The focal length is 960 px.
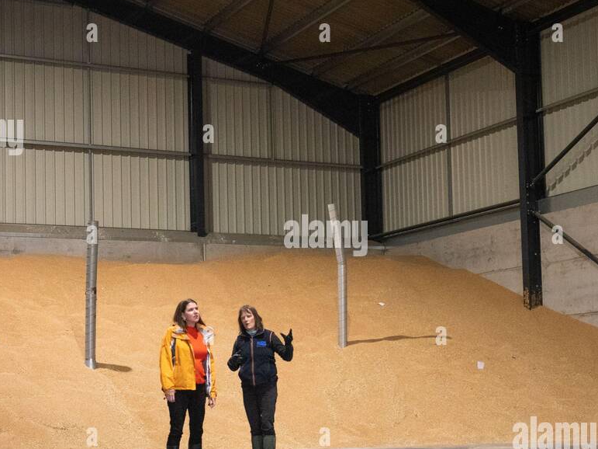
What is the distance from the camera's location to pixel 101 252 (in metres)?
26.5

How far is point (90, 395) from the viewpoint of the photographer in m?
16.1

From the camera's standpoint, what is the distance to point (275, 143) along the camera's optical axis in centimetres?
2933

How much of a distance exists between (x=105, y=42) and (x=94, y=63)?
2.35 ft

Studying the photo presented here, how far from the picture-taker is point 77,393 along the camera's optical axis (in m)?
16.1

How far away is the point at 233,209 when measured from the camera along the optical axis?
2842 centimetres

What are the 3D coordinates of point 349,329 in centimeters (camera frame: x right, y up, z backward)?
(117, -245, -2234)

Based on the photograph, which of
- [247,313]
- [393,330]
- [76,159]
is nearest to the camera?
[247,313]

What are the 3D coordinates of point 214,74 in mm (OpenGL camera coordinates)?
(-2484, 4411, -28722)

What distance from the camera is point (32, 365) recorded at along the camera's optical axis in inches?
676

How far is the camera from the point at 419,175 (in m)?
28.3

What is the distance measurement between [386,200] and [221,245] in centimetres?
547

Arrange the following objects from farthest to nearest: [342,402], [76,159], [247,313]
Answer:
1. [76,159]
2. [342,402]
3. [247,313]

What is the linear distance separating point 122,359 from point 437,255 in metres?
11.7

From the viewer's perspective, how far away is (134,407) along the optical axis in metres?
16.3

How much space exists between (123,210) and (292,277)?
5078mm

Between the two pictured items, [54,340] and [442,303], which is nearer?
[54,340]

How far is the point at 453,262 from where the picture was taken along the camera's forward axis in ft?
87.8

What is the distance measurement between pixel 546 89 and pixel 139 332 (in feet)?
37.6

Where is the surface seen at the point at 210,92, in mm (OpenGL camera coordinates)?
(-2591, 3875, -28621)

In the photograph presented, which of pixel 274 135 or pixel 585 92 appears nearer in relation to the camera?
pixel 585 92

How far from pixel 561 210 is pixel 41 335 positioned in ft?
39.8
